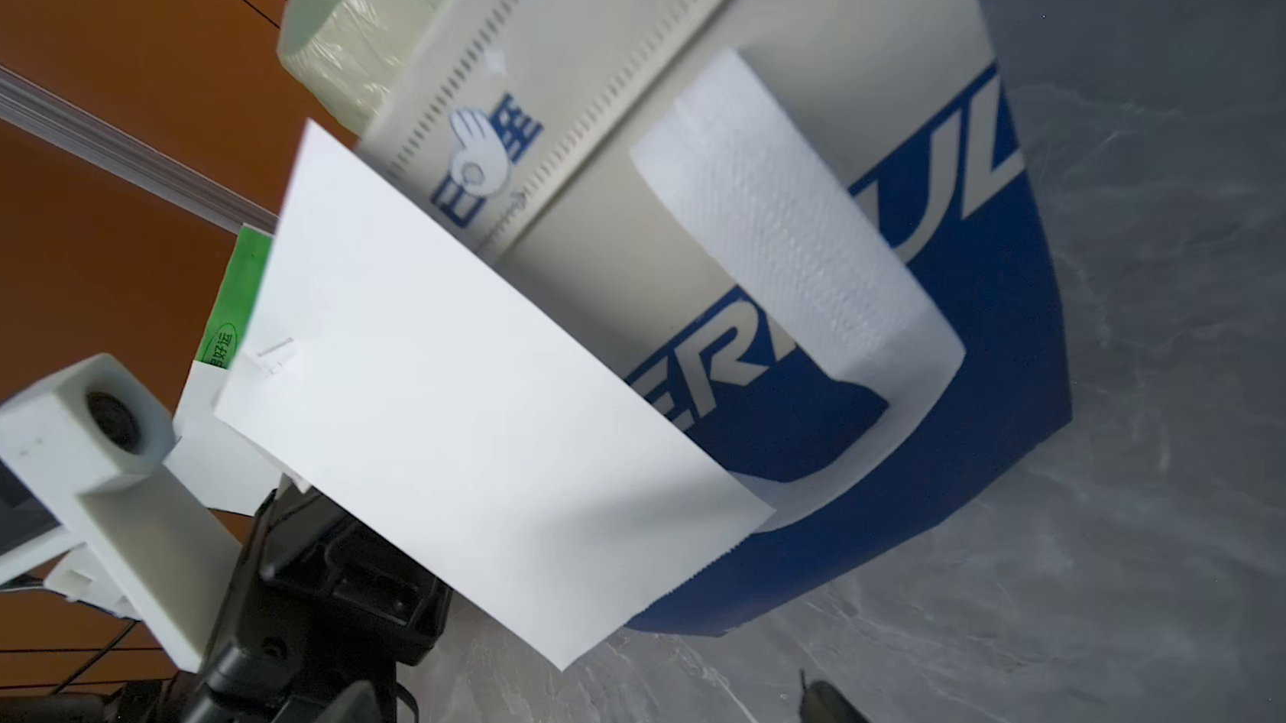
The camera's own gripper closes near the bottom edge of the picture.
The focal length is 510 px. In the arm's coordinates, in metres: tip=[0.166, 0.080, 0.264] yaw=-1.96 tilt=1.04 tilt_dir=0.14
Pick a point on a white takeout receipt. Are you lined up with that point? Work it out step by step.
White takeout receipt: pixel (476, 415)
Where the gripper would land, going straight down: (902, 666)
Gap right in the image ≈ -0.037 m
Gap up in the image ≈ 0.063 m
Image right, in the arm's axes = (cos(yaw), sin(yaw)) = (cos(-1.96), sin(-1.96)) = (-0.379, -0.925)
Image up, in the arm's axes = (-sin(yaw), cos(yaw)) = (0.925, -0.379)
Move = gap right × image right + gap up × image up = -0.037 × (-0.379, -0.925) + 0.063 × (0.925, -0.379) = (0.072, 0.010) m
Goal = tip + move = (0.166, 0.080) + (0.072, 0.010) = (0.238, 0.090) m
Distance to move = √(0.072² + 0.010²) = 0.073 m
Lined up (within 0.02 m)? 0.073 ≥ 0.02, so no
